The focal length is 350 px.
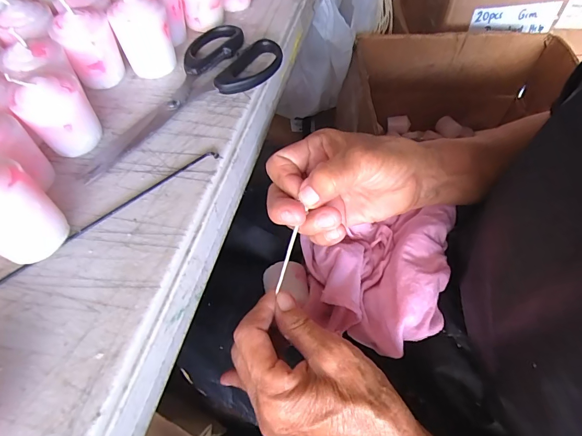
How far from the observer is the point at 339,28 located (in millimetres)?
488

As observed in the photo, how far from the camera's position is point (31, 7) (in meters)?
0.245

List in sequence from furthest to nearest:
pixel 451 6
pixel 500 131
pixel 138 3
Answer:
pixel 451 6 > pixel 500 131 > pixel 138 3

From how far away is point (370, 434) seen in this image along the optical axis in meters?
0.184

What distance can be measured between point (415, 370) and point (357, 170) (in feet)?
0.549

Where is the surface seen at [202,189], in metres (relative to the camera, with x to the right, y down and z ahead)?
(-0.054, -0.018, 0.219)

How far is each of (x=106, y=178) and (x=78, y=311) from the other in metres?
0.086

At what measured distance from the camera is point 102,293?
0.596 feet

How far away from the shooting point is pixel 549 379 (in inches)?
5.41

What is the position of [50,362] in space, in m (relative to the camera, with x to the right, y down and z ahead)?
(-0.111, 0.066, 0.163)

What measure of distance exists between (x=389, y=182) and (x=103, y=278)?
182mm

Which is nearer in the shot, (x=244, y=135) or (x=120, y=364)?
(x=120, y=364)

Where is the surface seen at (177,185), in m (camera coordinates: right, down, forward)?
(-0.070, -0.020, 0.219)

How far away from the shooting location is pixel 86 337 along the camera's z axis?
0.556 ft

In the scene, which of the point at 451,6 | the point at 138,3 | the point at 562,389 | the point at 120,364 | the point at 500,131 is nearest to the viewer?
the point at 562,389

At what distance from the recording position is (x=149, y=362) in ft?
0.583

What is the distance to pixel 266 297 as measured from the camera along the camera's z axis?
0.235 m

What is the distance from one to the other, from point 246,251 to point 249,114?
0.150m

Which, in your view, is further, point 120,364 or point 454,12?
point 454,12

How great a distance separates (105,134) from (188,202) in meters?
0.087

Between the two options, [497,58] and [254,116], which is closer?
[254,116]

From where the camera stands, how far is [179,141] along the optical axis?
0.240m

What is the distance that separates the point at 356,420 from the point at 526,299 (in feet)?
0.339
